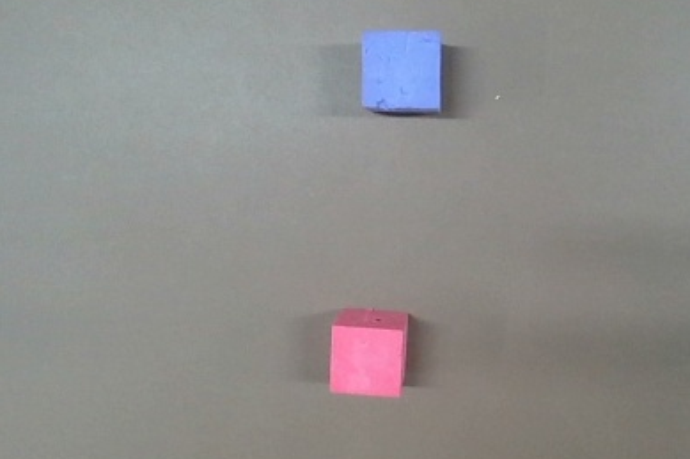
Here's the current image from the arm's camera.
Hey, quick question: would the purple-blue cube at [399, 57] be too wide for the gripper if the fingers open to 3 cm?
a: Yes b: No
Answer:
a
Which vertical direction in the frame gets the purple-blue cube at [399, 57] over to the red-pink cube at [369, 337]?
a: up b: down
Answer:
b
